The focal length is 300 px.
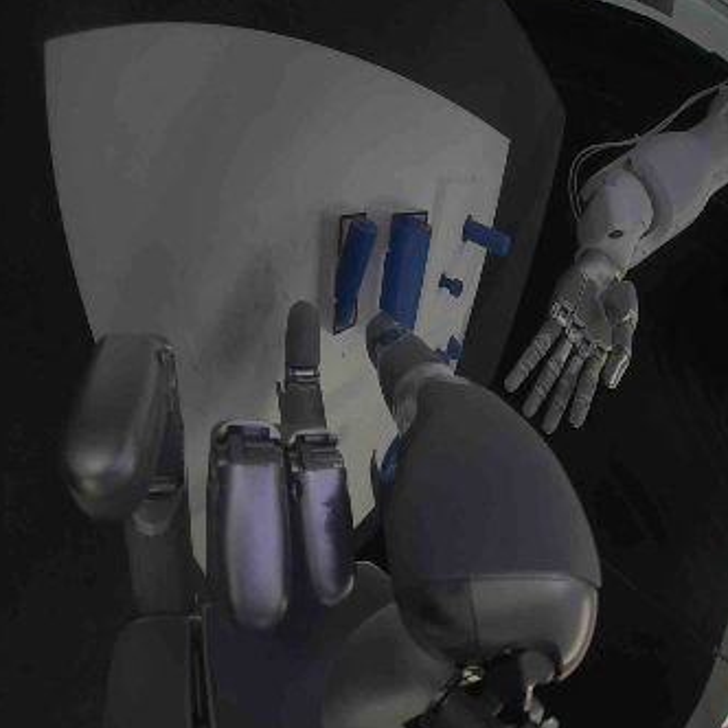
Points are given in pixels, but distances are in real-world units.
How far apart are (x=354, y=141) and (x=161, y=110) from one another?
9.7 centimetres

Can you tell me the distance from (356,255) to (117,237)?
0.11 m

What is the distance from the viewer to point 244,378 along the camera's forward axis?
146 mm

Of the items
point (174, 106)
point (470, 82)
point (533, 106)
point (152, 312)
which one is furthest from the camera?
point (533, 106)

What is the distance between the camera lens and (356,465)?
294 millimetres

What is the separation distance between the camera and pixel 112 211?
0.07 metres

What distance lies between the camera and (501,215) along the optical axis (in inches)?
14.04

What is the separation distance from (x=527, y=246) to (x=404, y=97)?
1.622 ft

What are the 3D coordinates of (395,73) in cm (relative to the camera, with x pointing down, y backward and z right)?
(-13.9, -14.5, 2.0)

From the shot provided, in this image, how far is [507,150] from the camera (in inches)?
11.91

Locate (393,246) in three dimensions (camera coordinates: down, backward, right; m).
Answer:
(-0.056, -0.173, 0.018)

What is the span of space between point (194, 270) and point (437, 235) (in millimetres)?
195

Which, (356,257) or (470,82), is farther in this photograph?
(470,82)

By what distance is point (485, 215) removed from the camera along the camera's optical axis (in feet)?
1.01

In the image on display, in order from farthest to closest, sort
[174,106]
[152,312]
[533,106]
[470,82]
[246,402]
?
1. [533,106]
2. [470,82]
3. [246,402]
4. [152,312]
5. [174,106]

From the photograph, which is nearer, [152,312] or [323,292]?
[152,312]

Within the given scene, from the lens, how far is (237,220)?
113 millimetres

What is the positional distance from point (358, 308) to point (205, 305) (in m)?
0.10

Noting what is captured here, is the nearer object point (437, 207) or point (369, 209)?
point (369, 209)

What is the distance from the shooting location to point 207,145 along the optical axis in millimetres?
91

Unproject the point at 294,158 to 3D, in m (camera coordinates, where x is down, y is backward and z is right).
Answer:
(-0.076, -0.122, -0.031)

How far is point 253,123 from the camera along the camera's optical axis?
0.10 m
